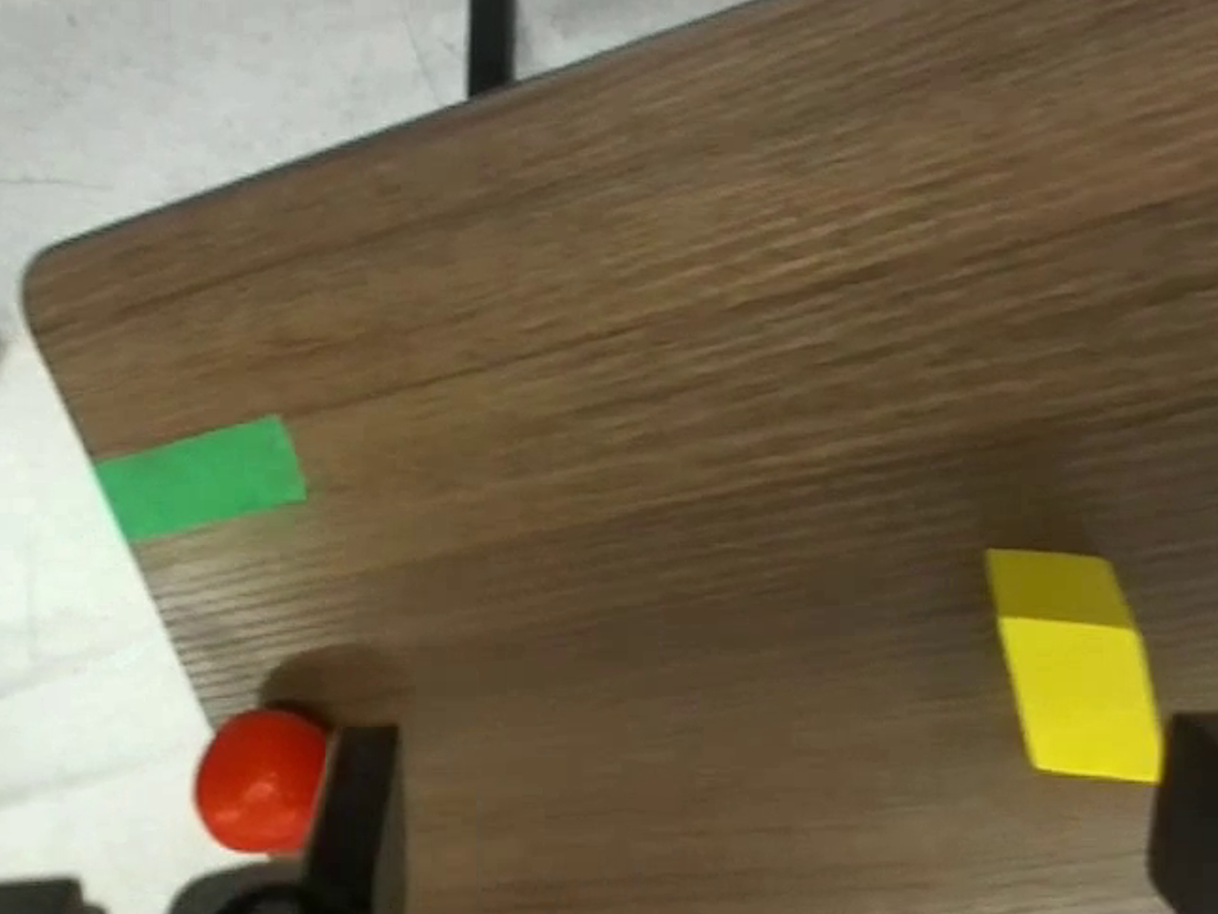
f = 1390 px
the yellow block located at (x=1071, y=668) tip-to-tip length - 55 millimetres
